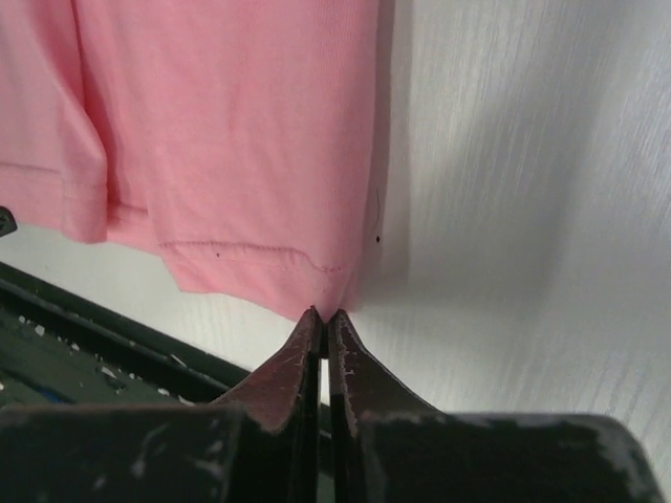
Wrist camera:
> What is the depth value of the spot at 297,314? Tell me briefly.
About 15.9 cm.
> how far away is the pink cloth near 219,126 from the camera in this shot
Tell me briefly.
Maybe 14.5 cm.
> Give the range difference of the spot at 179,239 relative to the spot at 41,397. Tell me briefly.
About -15.1 cm.
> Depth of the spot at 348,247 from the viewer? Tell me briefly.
13.8 cm.
